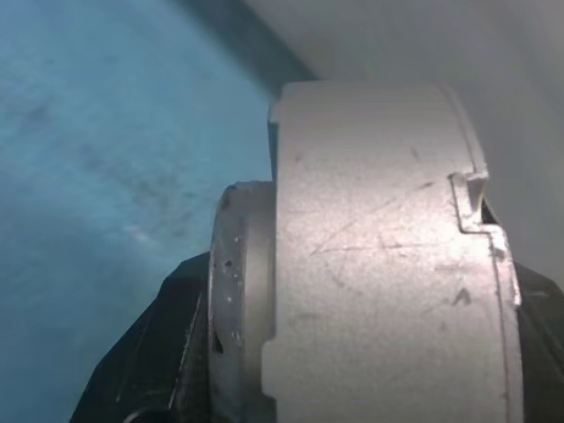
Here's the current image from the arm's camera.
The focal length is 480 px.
- depth offset the surface at (53, 218) relative to the surface at (440, 100) (inches): 3.3
- direct distance the surface at (143, 85)–the surface at (53, 218) (inches): 5.0
- the surface at (98, 278) depth (from camera) (inches): 6.4
- camera range to the surface at (143, 85) (inches): 10.5
- the surface at (380, 220) camera depth (inches): 2.6
- estimated depth of the surface at (463, 223) (inches): 2.6
- distance from the surface at (440, 100) to the surface at (98, 278) (inches): 5.1
- the surface at (540, 356) observed depth (inches): 2.5
